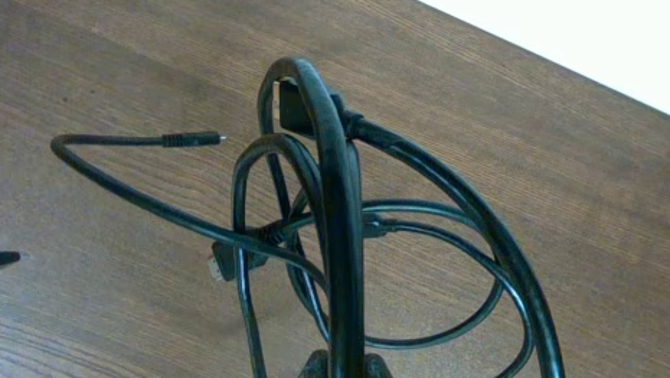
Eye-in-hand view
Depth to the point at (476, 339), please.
385 mm
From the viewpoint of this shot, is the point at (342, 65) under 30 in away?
yes
